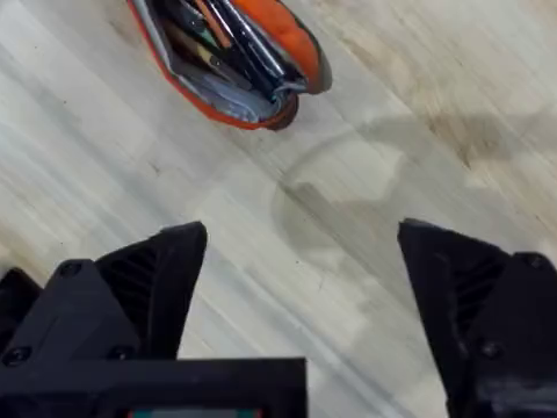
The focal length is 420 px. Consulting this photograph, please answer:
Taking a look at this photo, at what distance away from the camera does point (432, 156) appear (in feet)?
1.253

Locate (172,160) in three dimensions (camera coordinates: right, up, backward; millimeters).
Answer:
(-105, 48, -428)

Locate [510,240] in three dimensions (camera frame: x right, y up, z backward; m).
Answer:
(0.216, -0.030, -0.385)

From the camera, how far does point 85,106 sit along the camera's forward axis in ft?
1.418

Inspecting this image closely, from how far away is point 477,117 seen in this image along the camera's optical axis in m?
0.368

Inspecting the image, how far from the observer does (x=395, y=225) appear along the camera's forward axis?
15.82 inches

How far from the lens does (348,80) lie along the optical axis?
1.250ft

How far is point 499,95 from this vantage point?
36.1cm

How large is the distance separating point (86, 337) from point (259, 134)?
30.9cm

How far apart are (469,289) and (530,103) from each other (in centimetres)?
30.6

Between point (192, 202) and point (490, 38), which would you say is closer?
point (490, 38)

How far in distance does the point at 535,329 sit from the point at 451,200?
0.988 feet

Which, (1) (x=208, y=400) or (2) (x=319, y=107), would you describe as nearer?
(1) (x=208, y=400)

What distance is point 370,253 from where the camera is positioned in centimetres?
41.2

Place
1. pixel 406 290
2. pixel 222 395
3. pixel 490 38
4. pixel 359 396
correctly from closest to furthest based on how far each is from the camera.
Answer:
pixel 222 395 < pixel 490 38 < pixel 406 290 < pixel 359 396

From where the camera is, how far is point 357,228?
40.9cm

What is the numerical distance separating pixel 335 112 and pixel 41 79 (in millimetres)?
296

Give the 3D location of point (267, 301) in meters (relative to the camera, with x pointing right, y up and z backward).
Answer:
(-0.011, -0.096, -0.443)

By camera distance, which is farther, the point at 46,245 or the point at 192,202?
the point at 46,245

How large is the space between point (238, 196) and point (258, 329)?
0.143 metres

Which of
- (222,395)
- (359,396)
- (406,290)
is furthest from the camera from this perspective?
(359,396)

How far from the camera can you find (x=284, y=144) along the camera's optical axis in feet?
1.326

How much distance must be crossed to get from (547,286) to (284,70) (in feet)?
0.914
